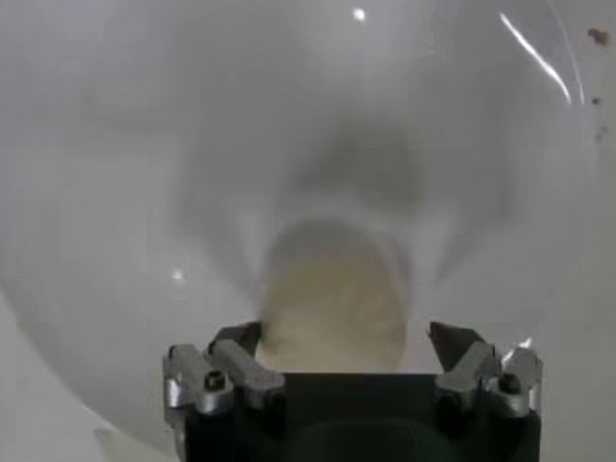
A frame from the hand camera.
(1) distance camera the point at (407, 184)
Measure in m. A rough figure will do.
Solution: 0.25 m
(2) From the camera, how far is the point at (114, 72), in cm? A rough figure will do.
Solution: 22 cm
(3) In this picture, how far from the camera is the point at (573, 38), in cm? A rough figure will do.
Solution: 26 cm
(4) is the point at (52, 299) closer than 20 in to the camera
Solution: yes
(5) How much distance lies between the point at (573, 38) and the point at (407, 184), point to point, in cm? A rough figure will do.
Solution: 14 cm
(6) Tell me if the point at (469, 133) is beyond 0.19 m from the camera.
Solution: yes
